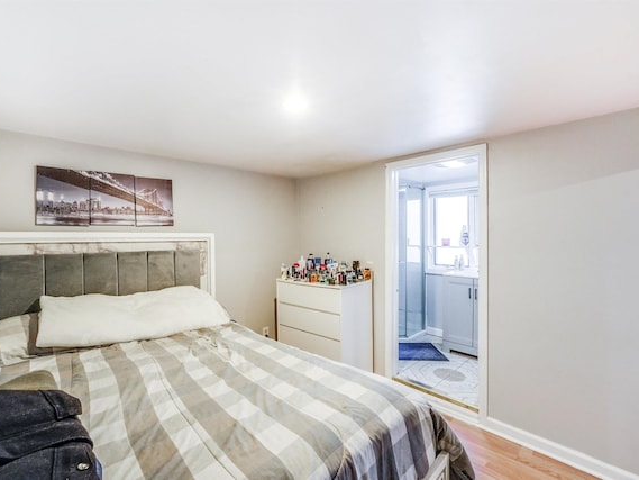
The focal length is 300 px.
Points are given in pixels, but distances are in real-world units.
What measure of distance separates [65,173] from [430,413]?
2.88m

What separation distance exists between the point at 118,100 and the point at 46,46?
0.47 m

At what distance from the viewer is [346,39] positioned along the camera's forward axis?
1.15 meters

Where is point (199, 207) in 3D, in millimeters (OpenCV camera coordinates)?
(-1207, -325, 2967)

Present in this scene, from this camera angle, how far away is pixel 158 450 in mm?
981

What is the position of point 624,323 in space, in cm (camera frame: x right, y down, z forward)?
(180, 49, 186)

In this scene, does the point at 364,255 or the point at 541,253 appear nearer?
the point at 541,253

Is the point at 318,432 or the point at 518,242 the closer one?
the point at 318,432

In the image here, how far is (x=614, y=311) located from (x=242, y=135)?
2.65m

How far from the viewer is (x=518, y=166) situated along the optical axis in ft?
7.32

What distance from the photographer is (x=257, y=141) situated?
233 centimetres

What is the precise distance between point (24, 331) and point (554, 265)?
3.37 meters

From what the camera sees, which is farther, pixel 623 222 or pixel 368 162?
pixel 368 162

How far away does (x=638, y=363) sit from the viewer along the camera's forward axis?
183 centimetres

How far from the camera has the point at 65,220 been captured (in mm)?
2202

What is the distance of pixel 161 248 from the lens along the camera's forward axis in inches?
104

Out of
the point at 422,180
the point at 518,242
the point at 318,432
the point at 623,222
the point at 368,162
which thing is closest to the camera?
the point at 318,432

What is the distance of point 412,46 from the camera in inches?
47.4

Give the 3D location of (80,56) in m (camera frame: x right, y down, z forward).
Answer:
(-0.99, -0.76, 1.20)

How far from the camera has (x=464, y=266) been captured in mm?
4257

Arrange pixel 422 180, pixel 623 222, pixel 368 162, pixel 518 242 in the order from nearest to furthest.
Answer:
1. pixel 623 222
2. pixel 518 242
3. pixel 368 162
4. pixel 422 180

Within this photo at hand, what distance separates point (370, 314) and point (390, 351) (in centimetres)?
40

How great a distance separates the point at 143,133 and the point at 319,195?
1974 millimetres
